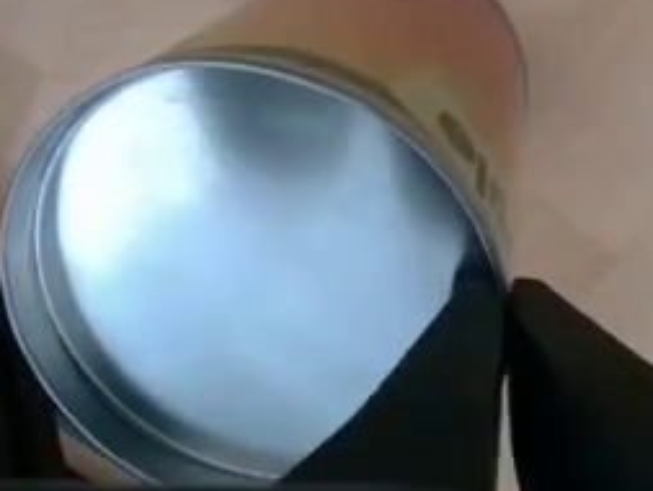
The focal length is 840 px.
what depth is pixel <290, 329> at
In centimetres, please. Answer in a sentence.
From the viewpoint of this photo, pixel <290, 329> is 12.7 cm away.
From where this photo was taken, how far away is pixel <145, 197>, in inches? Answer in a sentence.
The range from the camera to pixel <145, 197> is 4.8 in.
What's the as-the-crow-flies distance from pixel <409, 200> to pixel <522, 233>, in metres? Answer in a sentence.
A string stretched from pixel <409, 200> to pixel <522, 233> would measure 0.104 m.
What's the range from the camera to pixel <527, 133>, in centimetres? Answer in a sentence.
Pixel <527, 133> is at a depth of 19.8 cm.
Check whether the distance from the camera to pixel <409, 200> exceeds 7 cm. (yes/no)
yes
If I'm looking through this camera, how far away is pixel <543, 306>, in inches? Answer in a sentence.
Along the camera's viewing axis, pixel <543, 306> is 3.7 in out.
